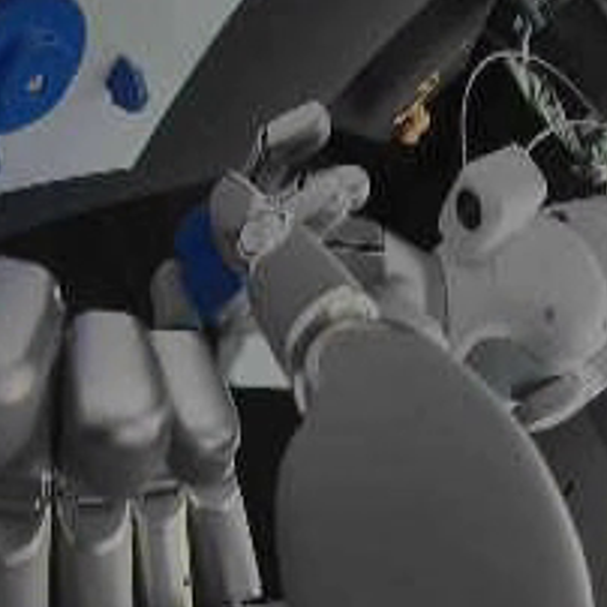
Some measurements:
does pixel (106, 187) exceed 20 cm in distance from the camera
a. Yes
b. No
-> a.
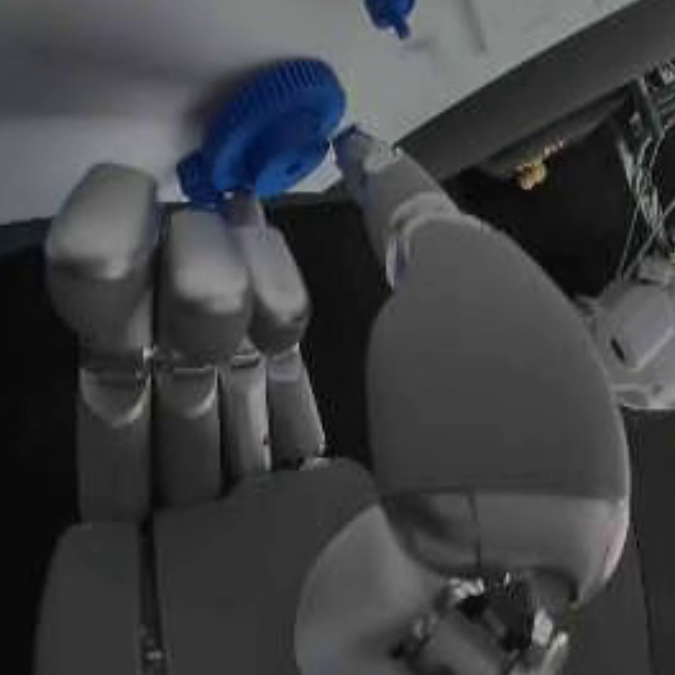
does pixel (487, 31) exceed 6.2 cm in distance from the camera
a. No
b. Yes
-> b.
